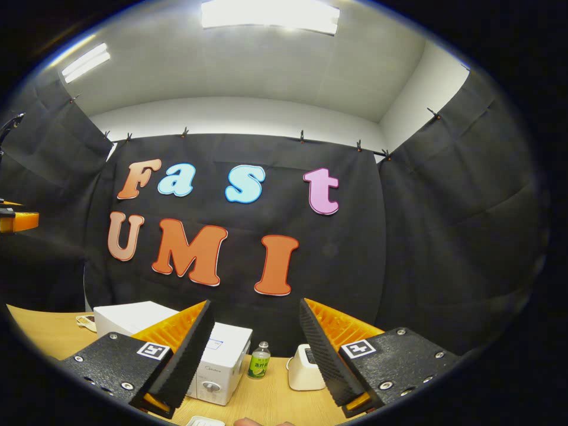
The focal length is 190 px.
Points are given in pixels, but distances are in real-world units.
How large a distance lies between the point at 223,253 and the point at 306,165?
2.070ft

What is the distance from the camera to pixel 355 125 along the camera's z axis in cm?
187.4

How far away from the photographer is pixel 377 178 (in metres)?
0.945

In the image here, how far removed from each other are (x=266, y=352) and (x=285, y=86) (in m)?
2.445

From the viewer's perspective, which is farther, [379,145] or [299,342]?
[379,145]

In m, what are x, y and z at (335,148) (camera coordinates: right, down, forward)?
(0.314, -0.425, 1.011)

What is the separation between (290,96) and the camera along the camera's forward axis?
5.934 ft

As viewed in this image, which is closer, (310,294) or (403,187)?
(310,294)

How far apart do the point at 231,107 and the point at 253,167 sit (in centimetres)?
144.3

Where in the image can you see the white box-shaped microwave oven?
(225, 361)

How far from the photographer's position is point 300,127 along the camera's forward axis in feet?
5.688

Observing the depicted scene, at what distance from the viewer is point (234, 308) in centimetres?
66.6

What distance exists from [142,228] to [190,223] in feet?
0.899

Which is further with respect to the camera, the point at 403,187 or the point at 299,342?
the point at 403,187

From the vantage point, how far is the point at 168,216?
76.3 cm

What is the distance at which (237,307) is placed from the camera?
2.193ft

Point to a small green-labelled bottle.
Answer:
(259, 360)

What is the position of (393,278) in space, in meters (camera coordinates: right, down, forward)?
(0.519, 0.329, 0.709)

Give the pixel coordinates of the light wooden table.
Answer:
[52, 333]

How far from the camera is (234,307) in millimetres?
667
